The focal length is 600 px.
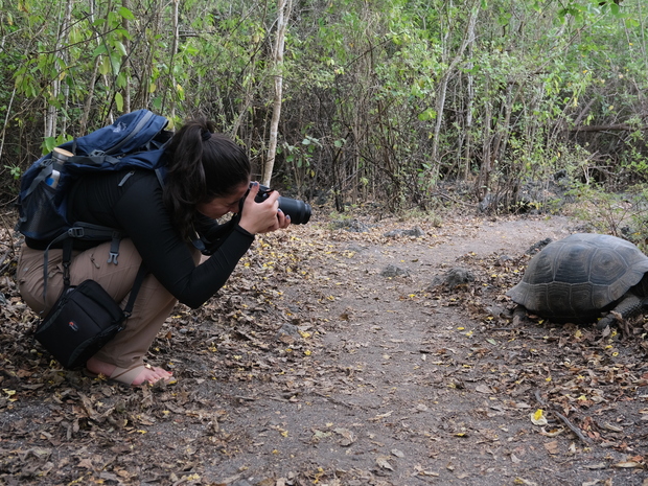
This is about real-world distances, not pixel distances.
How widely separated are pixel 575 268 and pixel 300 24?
29.1ft

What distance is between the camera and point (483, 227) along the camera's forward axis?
406 inches

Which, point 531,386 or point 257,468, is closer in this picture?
point 257,468

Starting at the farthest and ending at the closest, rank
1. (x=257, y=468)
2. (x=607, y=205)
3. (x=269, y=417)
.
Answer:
1. (x=607, y=205)
2. (x=269, y=417)
3. (x=257, y=468)

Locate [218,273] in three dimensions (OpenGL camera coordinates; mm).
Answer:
(-529, -153, -3014)

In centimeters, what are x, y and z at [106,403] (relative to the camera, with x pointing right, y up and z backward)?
(-108, -80, -298)

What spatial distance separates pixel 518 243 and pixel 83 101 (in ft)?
20.5

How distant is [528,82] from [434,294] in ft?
23.1

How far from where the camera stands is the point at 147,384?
3.21 m

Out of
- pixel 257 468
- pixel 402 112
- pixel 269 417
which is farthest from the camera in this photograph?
pixel 402 112

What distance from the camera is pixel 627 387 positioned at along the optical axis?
3.36 meters

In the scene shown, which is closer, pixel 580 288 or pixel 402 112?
pixel 580 288

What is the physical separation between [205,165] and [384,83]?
28.4ft

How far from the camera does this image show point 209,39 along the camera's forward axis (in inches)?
292

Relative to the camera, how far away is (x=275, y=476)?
98.0 inches

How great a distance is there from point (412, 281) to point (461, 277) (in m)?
0.71

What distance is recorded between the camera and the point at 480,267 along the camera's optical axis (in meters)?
6.95

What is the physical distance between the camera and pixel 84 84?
5543 millimetres

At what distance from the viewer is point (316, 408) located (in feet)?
10.7

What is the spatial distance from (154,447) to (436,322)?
3.04 m

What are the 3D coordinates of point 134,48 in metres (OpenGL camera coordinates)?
(-1.54, 1.58, -4.88)

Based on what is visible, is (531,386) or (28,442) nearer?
(28,442)

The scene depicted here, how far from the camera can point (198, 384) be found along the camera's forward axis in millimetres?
3402
